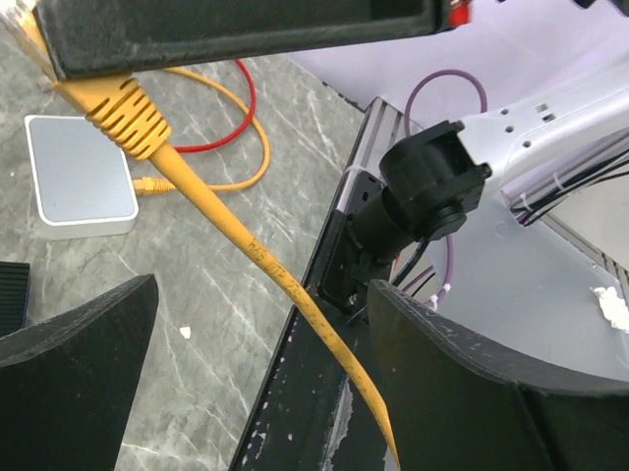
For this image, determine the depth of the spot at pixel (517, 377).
70 mm
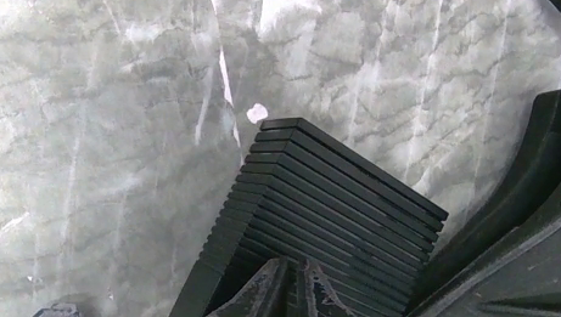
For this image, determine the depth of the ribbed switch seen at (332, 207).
155 mm
